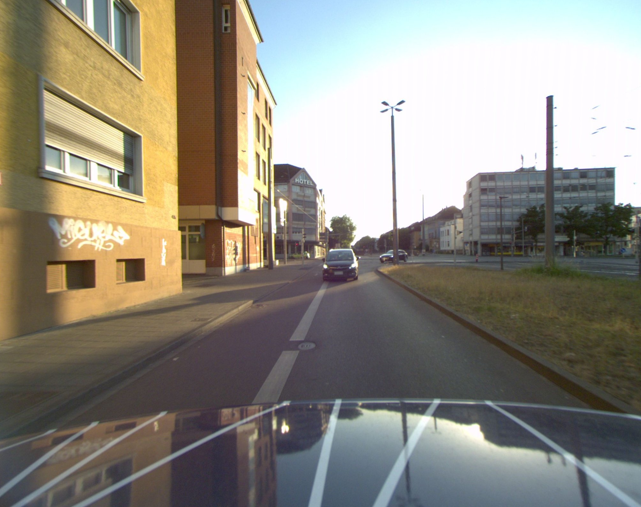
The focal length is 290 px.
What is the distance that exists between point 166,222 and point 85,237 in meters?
2.99

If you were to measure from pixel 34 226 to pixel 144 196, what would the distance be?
3220mm

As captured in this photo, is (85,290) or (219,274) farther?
(219,274)

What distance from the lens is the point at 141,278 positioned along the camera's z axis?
8289 millimetres

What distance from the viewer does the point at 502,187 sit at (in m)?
64.9

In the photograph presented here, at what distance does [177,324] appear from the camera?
21.9ft

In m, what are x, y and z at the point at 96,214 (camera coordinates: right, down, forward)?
(-4.99, -0.87, 6.90)

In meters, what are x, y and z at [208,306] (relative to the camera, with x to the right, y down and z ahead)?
(-3.20, 1.54, 8.64)

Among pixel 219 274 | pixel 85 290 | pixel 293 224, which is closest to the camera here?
pixel 85 290

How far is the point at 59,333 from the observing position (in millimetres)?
5928

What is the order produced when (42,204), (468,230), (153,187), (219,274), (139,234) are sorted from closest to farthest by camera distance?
1. (42,204)
2. (139,234)
3. (153,187)
4. (219,274)
5. (468,230)

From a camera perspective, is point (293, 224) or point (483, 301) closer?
point (483, 301)

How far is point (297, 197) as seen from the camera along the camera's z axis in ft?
206

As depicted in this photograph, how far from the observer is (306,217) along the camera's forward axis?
210 ft

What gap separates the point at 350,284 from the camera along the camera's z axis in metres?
14.0

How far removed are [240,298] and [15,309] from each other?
18.7 feet

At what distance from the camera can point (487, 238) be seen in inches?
2585

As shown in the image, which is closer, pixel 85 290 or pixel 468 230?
pixel 85 290

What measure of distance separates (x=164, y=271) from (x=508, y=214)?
74166 millimetres

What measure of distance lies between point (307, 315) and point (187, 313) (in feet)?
10.2

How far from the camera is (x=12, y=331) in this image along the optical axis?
16.9 feet

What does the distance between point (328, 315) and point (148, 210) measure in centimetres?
595

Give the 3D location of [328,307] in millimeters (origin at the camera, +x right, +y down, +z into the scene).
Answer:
(272, 1586, 8502)
